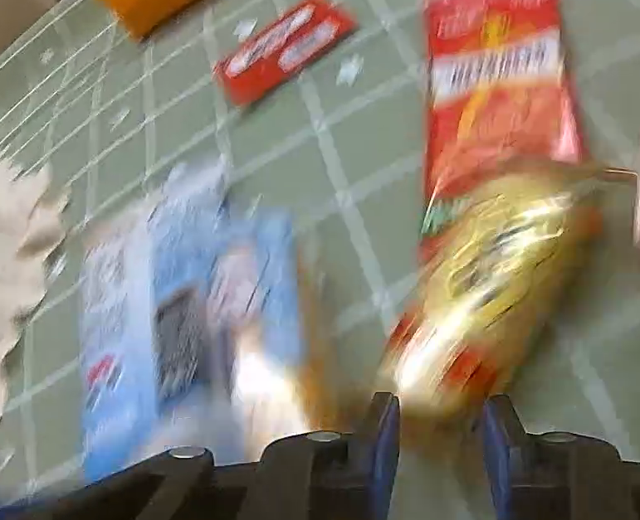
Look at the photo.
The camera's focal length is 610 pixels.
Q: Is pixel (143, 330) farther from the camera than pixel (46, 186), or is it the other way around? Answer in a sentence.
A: Between pixel (143, 330) and pixel (46, 186), the one lying at greater depth is pixel (46, 186).
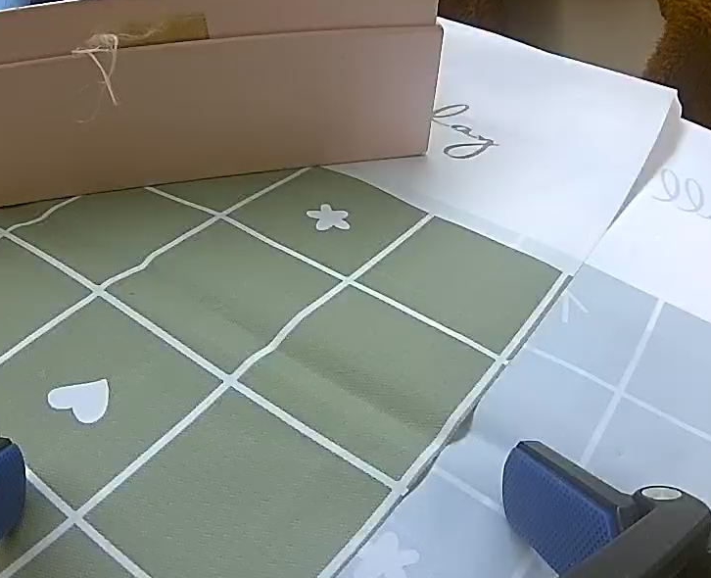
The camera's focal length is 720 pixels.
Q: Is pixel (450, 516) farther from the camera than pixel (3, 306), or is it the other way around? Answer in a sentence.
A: Between pixel (450, 516) and pixel (3, 306), the one lying at greater depth is pixel (3, 306).
